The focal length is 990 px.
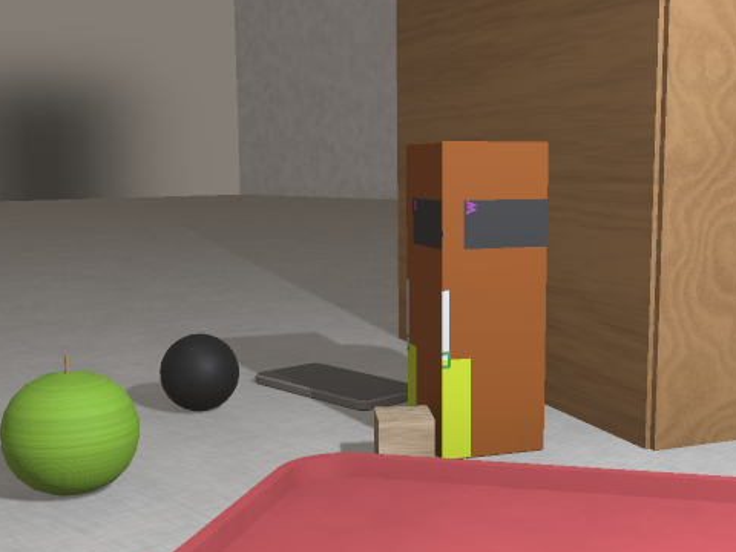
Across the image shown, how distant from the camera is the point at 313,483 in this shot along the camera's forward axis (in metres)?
0.551

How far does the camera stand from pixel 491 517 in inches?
19.34

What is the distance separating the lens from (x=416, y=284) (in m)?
0.631

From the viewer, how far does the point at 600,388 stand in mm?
661

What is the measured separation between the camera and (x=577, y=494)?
52.3cm

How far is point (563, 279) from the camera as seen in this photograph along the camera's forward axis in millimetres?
702

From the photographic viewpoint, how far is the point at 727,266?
0.613 meters

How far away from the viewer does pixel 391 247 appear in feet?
7.028

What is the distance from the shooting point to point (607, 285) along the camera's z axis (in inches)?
25.48
